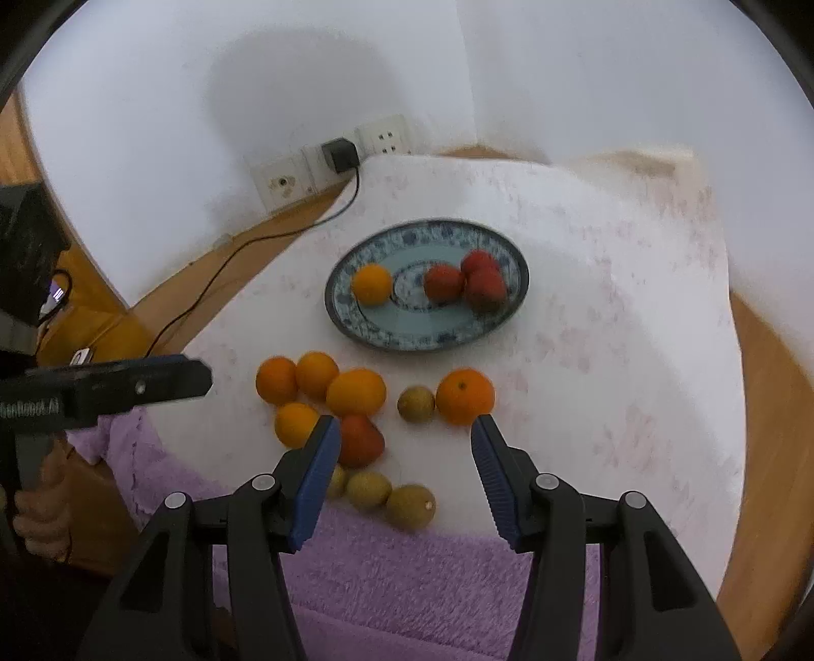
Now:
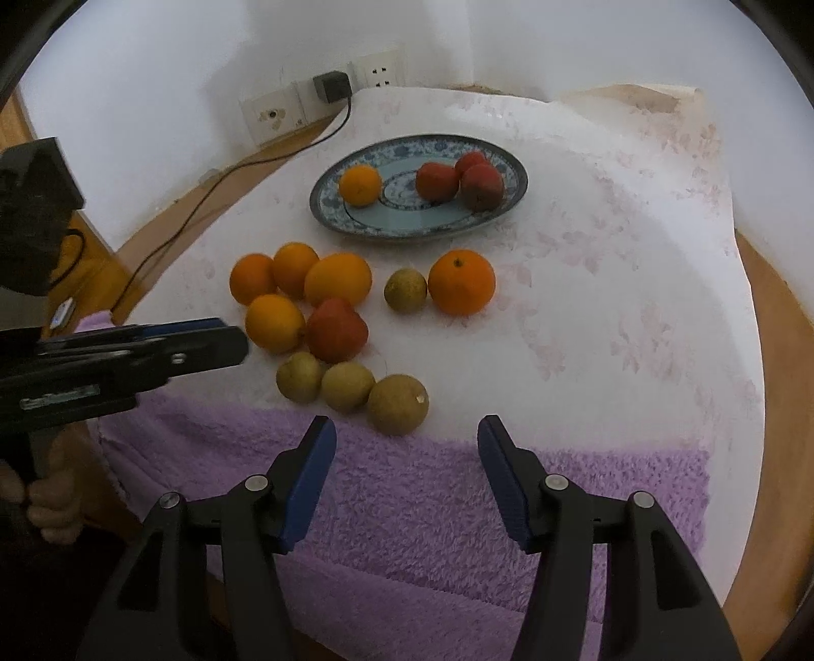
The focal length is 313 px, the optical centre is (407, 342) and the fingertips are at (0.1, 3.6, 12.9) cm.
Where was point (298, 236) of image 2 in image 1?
[316, 336]
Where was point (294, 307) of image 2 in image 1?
[316, 413]
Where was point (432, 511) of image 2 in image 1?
[437, 588]
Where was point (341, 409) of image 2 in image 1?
[362, 508]
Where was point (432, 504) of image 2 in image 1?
[438, 582]
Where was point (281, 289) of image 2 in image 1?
[304, 393]
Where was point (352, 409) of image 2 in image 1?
[373, 507]
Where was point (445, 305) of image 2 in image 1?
[450, 418]
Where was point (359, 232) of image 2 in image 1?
[372, 337]
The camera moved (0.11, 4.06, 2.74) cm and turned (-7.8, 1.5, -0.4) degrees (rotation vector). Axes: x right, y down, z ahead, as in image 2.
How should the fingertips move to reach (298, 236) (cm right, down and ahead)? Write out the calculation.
Same point in image 1: (316, 336)
Lens distortion: too large to triangulate
Depth ≈ 23.4 cm
Right of the camera ≈ -8.9 cm
Down from the camera ≈ -8.7 cm
Offset = (right, down, depth) - fingertips = (-8.9, -8.7, 23.4) - (0.1, 3.6, 12.9) = (-9.0, -12.3, 10.5) cm
Between the fingers? no
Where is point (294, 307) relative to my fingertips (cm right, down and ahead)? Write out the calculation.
Same point in image 1: (316, 413)
Lens distortion: too large to triangulate
Depth ≈ 16.3 cm
Right of the camera ≈ -6.2 cm
Down from the camera ≈ -1.9 cm
Offset = (right, down, depth) - fingertips = (-6.2, -1.9, 16.3) - (0.1, 3.6, 12.9) = (-6.3, -5.5, 3.4) cm
Between the fingers? no
